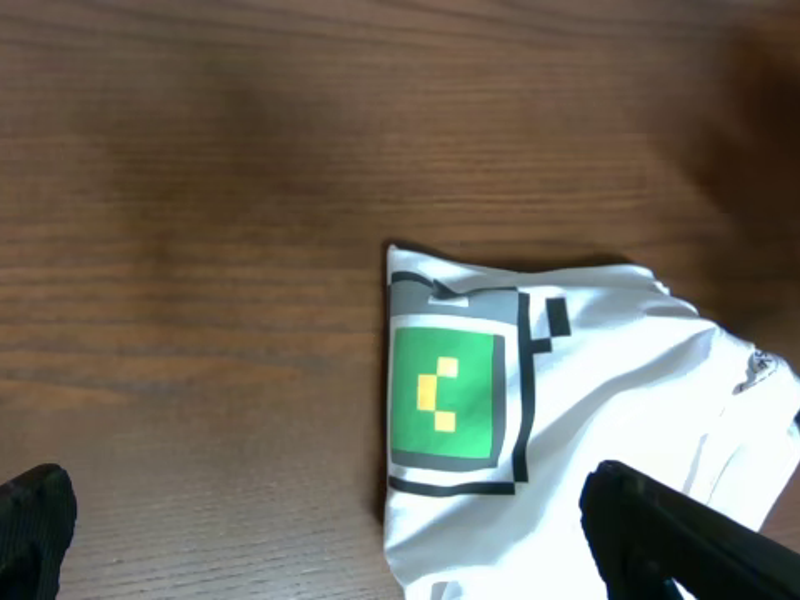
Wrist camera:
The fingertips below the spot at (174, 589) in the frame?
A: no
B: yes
A
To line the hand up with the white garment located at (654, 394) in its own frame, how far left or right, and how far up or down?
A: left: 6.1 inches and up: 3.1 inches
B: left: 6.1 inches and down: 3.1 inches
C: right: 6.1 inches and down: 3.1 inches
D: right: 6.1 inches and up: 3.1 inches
C
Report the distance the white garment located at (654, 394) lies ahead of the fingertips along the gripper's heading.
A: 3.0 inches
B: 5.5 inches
B
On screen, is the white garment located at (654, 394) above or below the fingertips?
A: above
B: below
A
